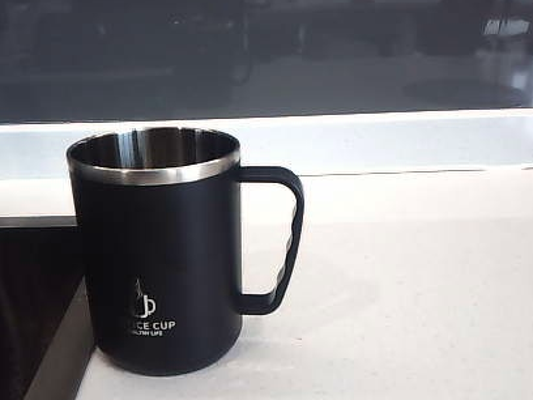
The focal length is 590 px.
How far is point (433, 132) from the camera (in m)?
0.580
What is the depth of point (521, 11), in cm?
55.2
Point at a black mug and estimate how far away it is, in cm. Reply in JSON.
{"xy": [166, 255], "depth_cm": 25.3}
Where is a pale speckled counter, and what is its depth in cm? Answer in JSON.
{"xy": [418, 394], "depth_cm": 28.1}
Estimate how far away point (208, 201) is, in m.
0.253
